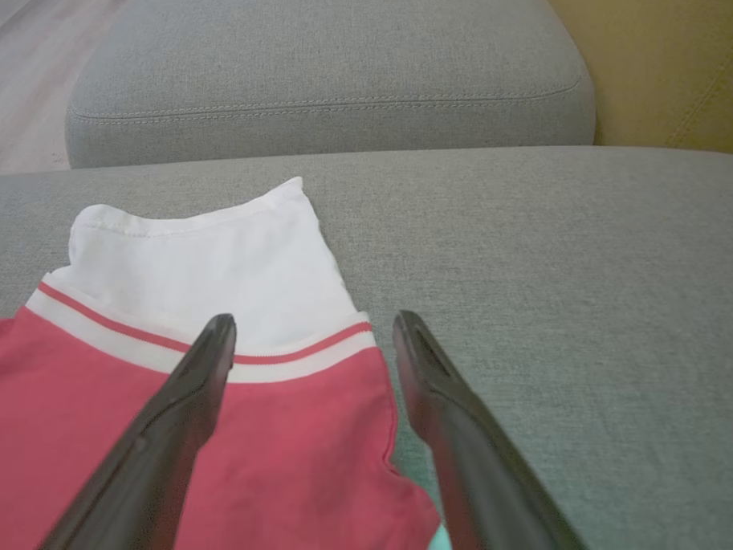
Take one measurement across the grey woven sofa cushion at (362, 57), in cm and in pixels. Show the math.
Physical size ≈ 50.1 cm
Endpoints: (84, 71), (575, 48)
Size in pixels = √((575 − 84)² + (71 − 48)²) = 492 px
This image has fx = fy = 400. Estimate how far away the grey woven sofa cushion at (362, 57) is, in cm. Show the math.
Distance = focal length × physical size / size in pixels = 400 × 50.1 / 492 = 40.7 cm
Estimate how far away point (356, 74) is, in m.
0.361
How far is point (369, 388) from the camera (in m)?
0.144
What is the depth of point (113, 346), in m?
0.173
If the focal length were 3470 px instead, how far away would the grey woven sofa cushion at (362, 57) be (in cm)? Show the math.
Distance = focal length × physical size / size in pixels = 3470 × 50.1 / 492 = 353.3 cm
